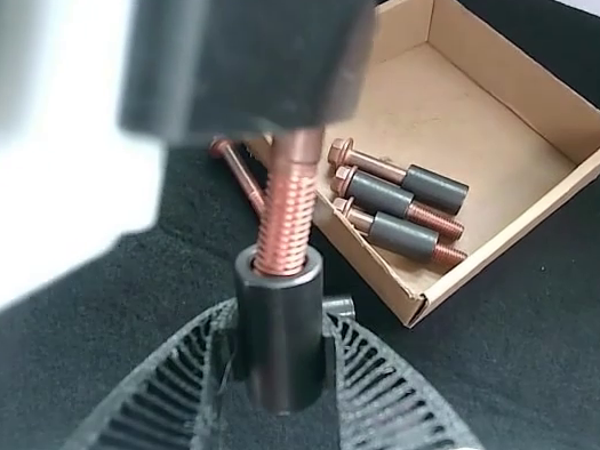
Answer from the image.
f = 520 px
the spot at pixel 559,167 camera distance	13 in
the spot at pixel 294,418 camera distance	10 in
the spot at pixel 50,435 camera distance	10 in
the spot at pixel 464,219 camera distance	13 in
